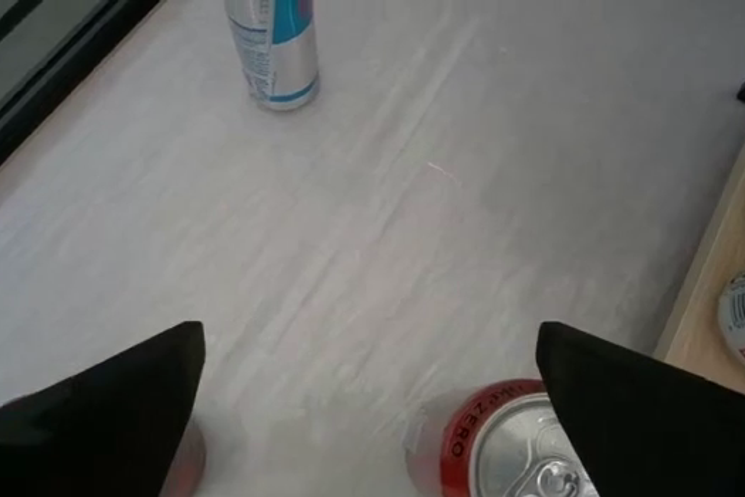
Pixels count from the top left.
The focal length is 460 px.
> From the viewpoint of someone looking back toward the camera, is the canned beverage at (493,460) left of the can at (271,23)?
Yes
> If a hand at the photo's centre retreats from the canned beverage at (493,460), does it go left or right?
Left
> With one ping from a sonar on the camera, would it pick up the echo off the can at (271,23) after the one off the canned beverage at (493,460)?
Yes
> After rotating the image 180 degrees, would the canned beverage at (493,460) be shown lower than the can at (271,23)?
No
